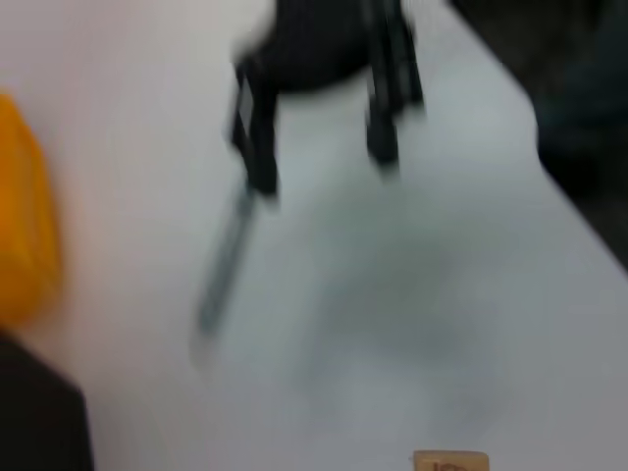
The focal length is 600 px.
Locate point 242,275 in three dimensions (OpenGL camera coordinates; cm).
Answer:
(-4.1, -2.3, -37.5)

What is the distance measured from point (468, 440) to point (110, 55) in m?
0.411

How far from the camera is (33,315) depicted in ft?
1.260

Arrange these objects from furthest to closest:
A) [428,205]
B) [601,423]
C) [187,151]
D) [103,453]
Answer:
1. [187,151]
2. [428,205]
3. [103,453]
4. [601,423]

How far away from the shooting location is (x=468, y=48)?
1.467 feet

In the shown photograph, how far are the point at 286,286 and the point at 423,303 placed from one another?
3.27 inches

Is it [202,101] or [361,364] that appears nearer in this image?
[361,364]

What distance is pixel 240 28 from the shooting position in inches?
19.62

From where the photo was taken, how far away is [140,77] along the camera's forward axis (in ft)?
1.604

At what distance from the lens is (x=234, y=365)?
0.345 m

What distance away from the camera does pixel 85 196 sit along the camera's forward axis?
17.06 inches

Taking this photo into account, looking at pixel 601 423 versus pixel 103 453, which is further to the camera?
pixel 103 453

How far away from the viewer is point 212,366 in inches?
13.66

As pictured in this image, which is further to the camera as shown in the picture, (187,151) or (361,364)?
(187,151)

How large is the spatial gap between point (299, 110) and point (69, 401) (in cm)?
24.9

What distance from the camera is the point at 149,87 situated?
481mm

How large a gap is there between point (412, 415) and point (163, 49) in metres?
0.358

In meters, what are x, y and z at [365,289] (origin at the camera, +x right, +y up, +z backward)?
(0.035, -0.031, -0.355)

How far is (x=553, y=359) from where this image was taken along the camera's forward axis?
0.316 m

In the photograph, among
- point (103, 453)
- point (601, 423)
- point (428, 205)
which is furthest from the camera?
point (428, 205)

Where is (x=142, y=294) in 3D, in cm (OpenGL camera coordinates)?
(-10.5, -3.6, -38.2)

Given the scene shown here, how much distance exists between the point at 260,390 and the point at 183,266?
0.330 feet

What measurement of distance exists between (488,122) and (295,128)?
133 mm
